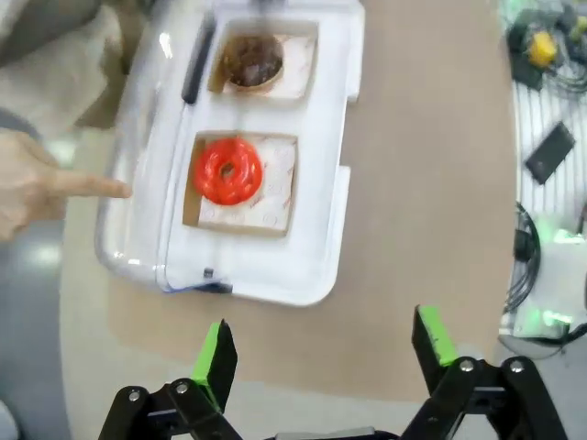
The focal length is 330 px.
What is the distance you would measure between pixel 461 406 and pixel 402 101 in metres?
0.426

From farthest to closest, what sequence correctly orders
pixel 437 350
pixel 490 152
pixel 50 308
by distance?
pixel 50 308
pixel 490 152
pixel 437 350

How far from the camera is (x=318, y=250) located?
418 mm

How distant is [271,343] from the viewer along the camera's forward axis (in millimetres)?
430

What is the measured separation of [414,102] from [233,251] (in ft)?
1.059

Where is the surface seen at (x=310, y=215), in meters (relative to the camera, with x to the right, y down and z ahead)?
(0.022, -0.012, 0.425)

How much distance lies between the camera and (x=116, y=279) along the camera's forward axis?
1.537ft

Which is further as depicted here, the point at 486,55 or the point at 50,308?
the point at 50,308

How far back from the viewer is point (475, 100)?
41.0cm

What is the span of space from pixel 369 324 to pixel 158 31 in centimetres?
43.8

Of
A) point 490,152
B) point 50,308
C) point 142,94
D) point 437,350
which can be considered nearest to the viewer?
point 437,350

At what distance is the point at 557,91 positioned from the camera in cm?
51.7

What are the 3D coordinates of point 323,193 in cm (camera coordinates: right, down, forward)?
(3.9, -4.0, 42.4)

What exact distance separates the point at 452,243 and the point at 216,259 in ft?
1.029

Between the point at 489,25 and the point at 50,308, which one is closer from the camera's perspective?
the point at 489,25

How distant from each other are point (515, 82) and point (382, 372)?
0.609 meters

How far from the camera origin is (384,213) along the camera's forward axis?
41.7cm

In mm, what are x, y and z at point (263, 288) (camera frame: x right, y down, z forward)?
(-37, 79, 410)

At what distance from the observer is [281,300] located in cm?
40.1

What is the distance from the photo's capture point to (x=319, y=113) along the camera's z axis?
0.433 m

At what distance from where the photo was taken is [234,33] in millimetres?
435

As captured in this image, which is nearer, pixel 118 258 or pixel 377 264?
pixel 118 258

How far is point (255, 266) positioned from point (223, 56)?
300 mm
